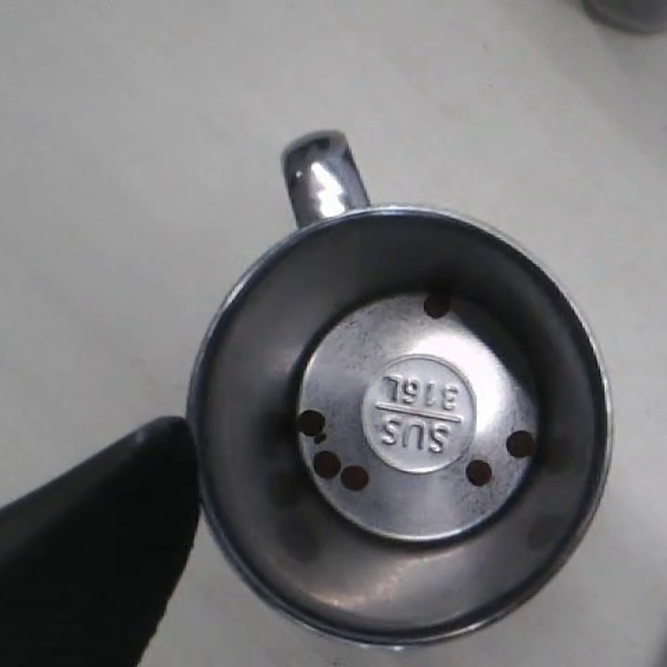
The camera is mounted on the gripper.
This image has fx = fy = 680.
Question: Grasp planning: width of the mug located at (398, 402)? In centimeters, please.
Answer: 8.2

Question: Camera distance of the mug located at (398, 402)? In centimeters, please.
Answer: 20.5

